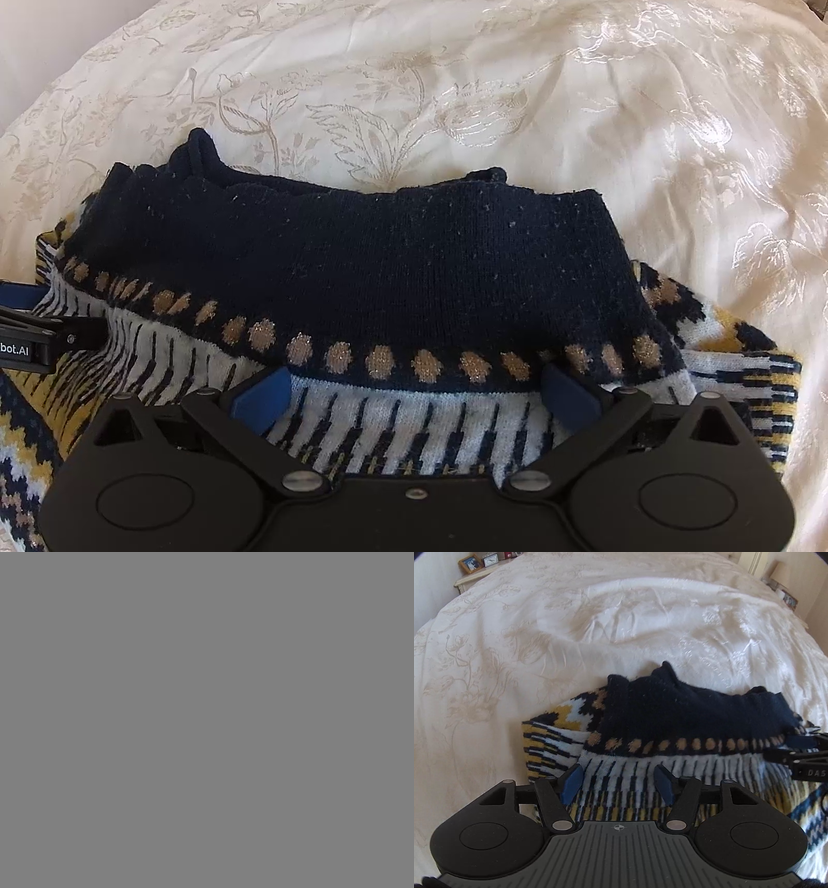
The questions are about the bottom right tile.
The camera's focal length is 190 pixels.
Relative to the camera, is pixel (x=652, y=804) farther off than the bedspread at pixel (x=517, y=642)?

no

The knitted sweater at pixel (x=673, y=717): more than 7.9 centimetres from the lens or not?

yes

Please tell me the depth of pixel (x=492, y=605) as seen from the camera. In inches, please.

about 11.5 inches

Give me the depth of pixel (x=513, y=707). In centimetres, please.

about 17.8 centimetres

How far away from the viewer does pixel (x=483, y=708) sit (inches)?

about 7.1 inches

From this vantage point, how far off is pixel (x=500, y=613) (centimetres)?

about 28.6 centimetres

